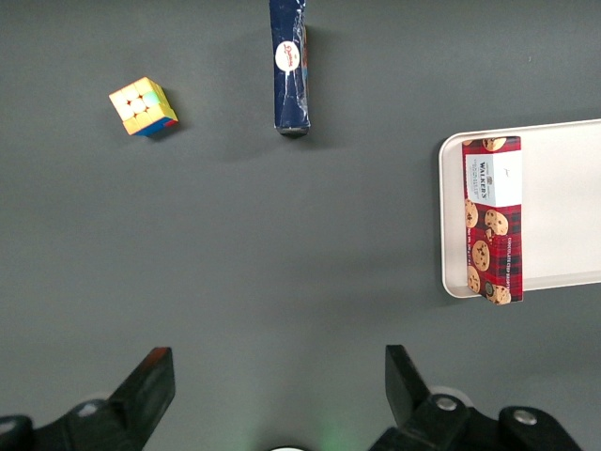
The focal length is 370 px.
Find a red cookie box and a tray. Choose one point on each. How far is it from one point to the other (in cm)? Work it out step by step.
Red cookie box: pixel (491, 159), depth ~ 48.2 cm
Tray: pixel (560, 152), depth ~ 56.8 cm
Gap across the image ~ 15.6 cm
Depth gap = 56.8 - 48.2 = 8.6 cm
Straight-line distance = sqrt(gap across the image**2 + depth gap**2) = sqrt(15.6**2 + 8.6**2) = 17.8 cm
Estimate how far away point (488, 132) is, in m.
0.55
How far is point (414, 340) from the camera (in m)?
0.62
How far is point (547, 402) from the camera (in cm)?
65.3
